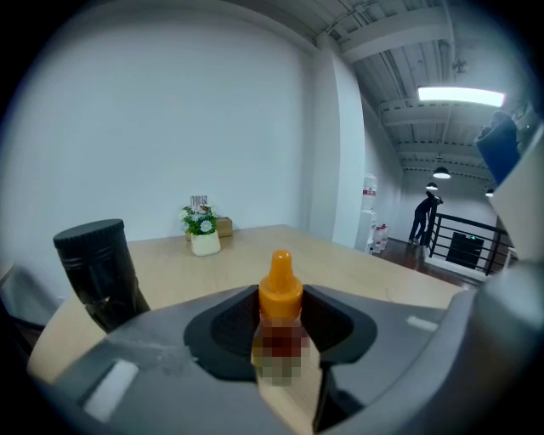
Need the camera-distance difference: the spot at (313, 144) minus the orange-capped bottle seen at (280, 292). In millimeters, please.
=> 936 millimeters.
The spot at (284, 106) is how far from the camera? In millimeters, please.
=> 800 millimeters.
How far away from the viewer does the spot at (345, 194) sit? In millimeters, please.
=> 968 millimeters.
